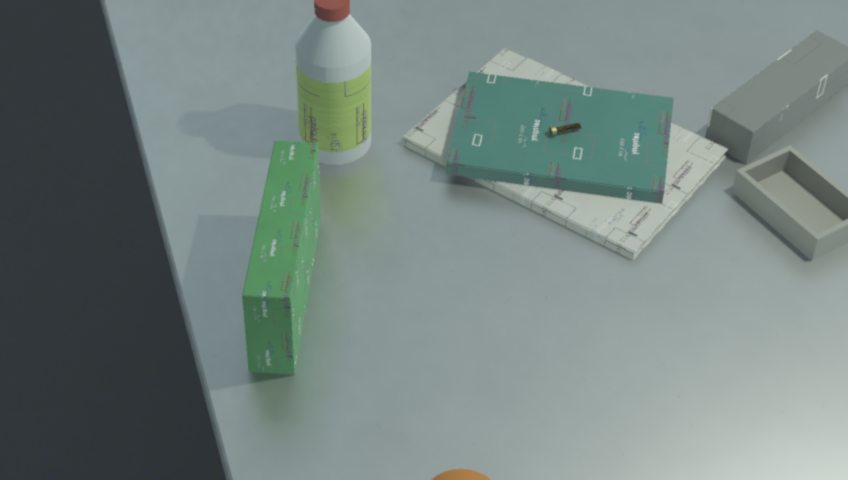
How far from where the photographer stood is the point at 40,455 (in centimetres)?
210.7

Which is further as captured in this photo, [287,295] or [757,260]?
[757,260]

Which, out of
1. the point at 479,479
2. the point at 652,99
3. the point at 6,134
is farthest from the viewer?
the point at 6,134

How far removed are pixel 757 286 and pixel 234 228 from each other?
1.444ft

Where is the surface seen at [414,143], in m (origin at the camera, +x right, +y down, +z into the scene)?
(-0.008, -0.086, 1.398)

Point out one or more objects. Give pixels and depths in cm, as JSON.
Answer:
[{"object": "tray", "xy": [796, 201], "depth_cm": 136.3}, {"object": "bottle", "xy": [334, 83], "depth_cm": 132.4}]

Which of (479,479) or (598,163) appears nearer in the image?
(479,479)

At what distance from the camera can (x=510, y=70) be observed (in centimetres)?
147.4

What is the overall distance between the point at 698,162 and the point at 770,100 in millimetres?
90

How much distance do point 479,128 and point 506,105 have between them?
0.135 ft

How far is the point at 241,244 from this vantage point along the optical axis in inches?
51.73

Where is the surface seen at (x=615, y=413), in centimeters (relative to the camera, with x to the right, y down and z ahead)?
(14.6, 13.2, 119.3)

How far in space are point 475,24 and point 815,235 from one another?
1.376 ft

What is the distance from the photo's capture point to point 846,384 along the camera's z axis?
48.00 inches

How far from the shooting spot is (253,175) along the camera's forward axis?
1.375 m

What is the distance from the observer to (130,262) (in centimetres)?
236.9

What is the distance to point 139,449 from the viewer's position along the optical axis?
2118mm

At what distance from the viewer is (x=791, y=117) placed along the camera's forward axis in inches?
55.99
